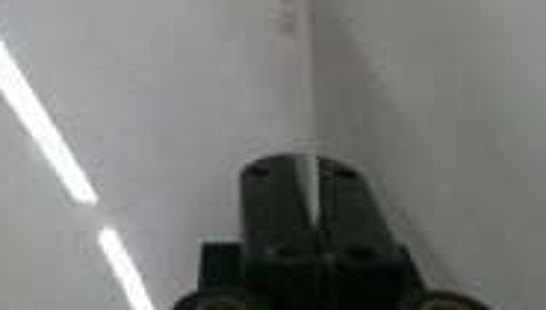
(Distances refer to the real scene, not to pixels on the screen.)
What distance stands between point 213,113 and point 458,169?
64mm

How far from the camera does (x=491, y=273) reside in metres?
0.165

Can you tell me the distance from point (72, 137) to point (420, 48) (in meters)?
0.094

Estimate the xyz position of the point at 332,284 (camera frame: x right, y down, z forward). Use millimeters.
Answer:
(7, 16, 77)

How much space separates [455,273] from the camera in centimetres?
16.5

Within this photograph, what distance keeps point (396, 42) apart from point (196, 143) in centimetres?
5.8

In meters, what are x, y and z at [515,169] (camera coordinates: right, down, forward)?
(0.061, 0.004, 0.166)

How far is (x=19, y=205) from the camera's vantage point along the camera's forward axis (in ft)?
0.545

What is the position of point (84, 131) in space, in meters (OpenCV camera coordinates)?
(-0.050, -0.006, 0.167)

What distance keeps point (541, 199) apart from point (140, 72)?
0.108 m

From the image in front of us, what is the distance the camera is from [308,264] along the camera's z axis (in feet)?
0.256

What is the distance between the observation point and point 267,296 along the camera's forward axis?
7.9cm

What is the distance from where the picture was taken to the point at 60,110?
168mm

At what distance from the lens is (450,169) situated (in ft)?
0.545

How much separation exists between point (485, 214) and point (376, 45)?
0.051 metres

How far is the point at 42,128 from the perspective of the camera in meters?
0.168

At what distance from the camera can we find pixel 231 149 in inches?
6.58

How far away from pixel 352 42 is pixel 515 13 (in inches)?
1.65
